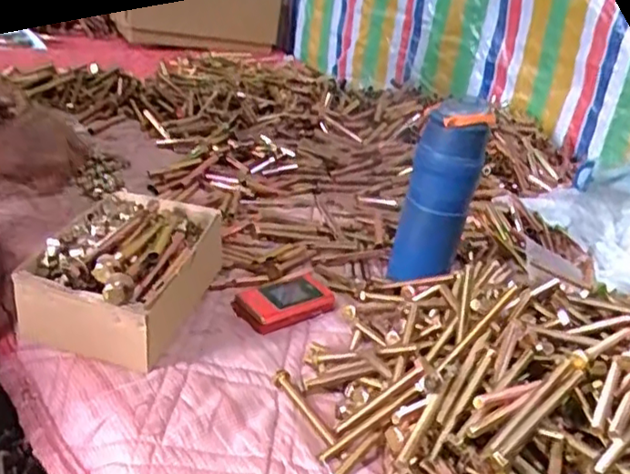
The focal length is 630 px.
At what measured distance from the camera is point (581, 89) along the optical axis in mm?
1151

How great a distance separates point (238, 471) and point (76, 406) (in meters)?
0.155

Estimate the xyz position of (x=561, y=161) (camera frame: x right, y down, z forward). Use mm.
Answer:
(450, -137, 1150)

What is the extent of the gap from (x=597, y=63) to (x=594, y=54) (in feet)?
0.057

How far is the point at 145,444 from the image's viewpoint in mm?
483

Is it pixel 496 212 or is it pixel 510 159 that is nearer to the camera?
pixel 496 212

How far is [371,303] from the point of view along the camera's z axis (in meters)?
0.724

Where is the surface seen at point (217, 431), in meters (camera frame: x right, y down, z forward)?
(-0.078, 0.155, 0.502)

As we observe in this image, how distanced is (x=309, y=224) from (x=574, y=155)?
0.613 metres

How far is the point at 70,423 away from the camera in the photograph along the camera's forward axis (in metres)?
0.517

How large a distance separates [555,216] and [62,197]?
71.4 cm

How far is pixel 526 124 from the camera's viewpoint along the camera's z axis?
118.7cm

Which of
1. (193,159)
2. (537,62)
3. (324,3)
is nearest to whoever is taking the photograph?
(193,159)

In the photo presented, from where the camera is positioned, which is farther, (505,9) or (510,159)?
(505,9)

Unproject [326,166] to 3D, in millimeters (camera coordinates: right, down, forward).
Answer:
(18, -113, 1006)

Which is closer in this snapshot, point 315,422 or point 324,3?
point 315,422

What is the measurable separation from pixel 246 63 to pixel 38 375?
1.161m

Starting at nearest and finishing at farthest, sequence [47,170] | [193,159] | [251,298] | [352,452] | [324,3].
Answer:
[352,452] < [251,298] < [47,170] < [193,159] < [324,3]

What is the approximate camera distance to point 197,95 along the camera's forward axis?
122.5 cm

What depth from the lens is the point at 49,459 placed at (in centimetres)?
51.7

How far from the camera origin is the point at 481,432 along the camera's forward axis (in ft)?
1.526

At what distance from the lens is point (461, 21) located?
133.9 cm

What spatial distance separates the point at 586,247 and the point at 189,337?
0.624 meters
